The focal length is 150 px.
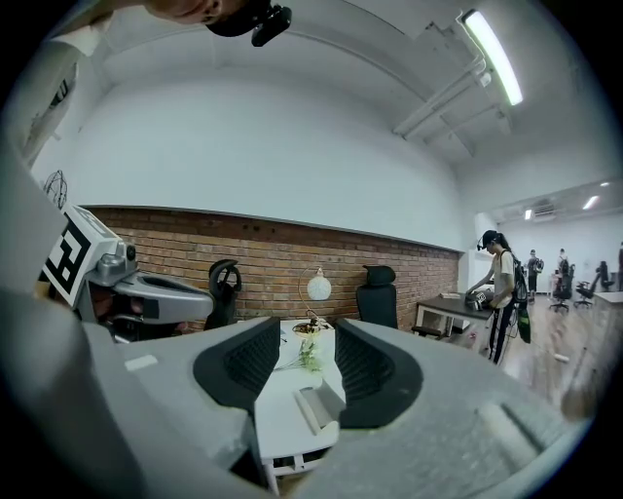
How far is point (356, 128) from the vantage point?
1210mm

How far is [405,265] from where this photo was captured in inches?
54.50

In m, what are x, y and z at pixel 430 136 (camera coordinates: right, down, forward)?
(1.856, -1.685, 1.564)

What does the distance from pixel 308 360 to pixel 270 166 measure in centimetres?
110.3

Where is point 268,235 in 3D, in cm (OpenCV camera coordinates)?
(-29.3, -7.5, 99.4)

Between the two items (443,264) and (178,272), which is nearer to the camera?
(178,272)

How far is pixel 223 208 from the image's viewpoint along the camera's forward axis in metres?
0.801

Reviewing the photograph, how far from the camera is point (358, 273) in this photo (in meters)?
1.192

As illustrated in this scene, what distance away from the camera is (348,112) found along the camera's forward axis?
3.958ft

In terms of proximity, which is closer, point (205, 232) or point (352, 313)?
point (205, 232)

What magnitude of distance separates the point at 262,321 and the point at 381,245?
4.557 feet

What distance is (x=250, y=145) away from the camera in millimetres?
880

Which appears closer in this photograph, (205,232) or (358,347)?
(358,347)

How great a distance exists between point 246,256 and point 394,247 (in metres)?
1.337

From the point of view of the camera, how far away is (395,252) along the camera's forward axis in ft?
4.427

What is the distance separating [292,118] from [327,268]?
127.7cm

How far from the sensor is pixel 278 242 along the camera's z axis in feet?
3.325
